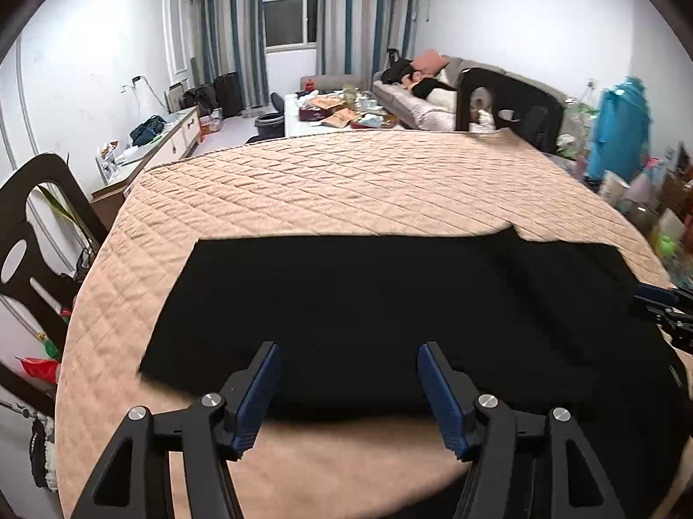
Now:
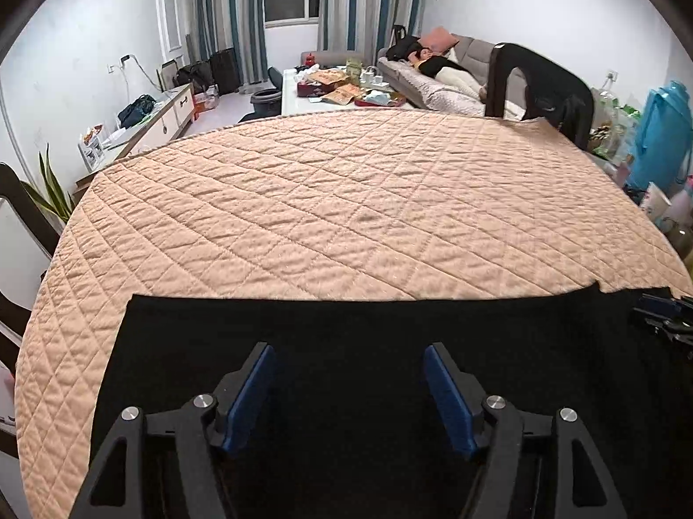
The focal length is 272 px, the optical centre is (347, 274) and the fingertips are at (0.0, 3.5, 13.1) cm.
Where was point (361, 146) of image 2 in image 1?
[351, 156]
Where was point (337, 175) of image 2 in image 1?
[334, 174]
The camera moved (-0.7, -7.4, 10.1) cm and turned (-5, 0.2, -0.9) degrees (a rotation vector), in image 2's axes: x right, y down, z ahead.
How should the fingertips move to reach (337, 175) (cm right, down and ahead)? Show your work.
In image 1: (334, 174)
Lens distortion: too large to triangulate
Estimated depth ~ 22.8 cm
Right of the camera ~ -0.9 cm
Down from the camera ~ -8.8 cm
From the fingertips = (right, down, depth) - fingertips = (-0.9, -8.8, 22.8) - (0.0, 3.5, 13.1) = (-0.9, -12.3, 9.7) cm
If I closed now, would that point be between the fingertips? no
